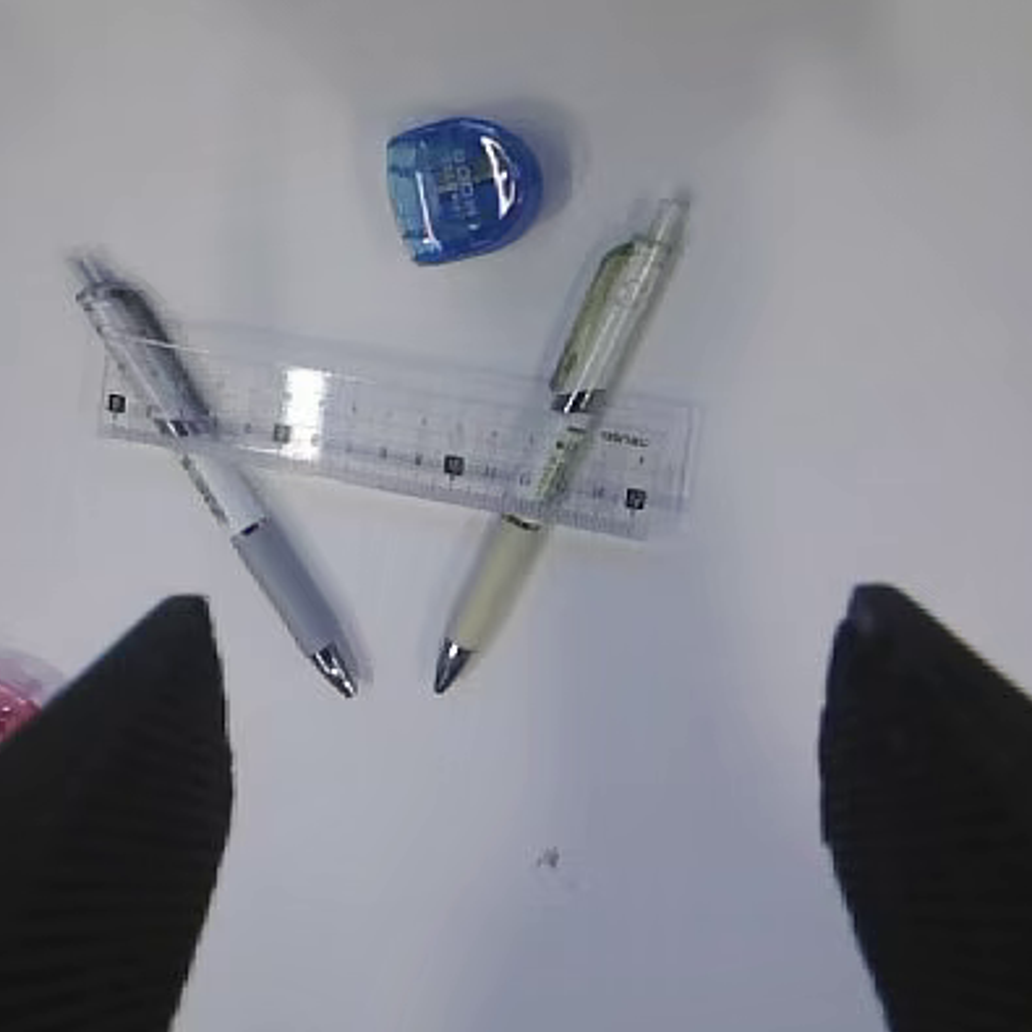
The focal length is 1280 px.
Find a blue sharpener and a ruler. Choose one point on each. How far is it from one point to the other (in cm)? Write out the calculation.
Blue sharpener: pixel (466, 186), depth ~ 33.8 cm
Ruler: pixel (322, 408), depth ~ 36.6 cm
Gap across the image ~ 7.3 cm
Depth gap = 36.6 - 33.8 = 2.8 cm
Straight-line distance = sqrt(gap across the image**2 + depth gap**2) = sqrt(7.3**2 + 2.8**2) = 7.8 cm
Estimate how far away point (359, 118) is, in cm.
36.1
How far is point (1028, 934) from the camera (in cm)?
7.8
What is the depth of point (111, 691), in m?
0.10
